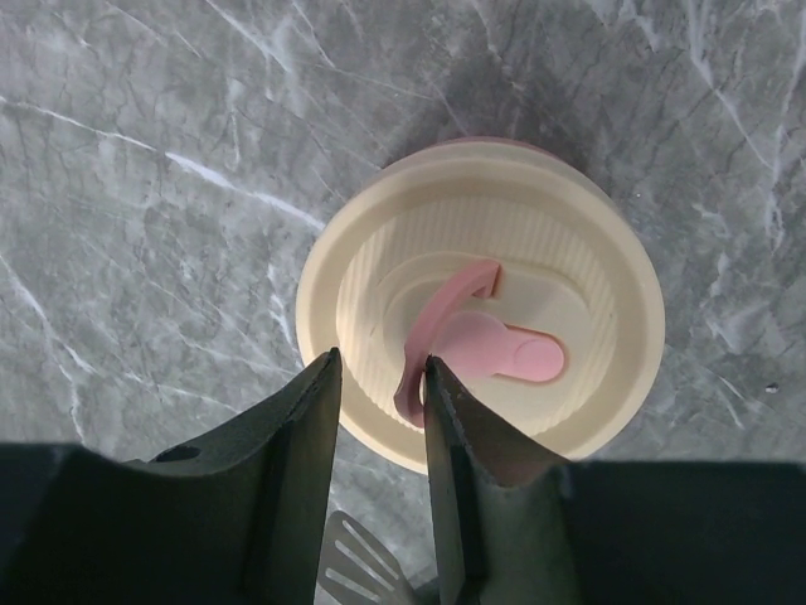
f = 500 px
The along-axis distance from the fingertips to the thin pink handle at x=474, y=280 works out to 1.7 cm.
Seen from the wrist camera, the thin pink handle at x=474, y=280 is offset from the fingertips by 2.7 cm right.
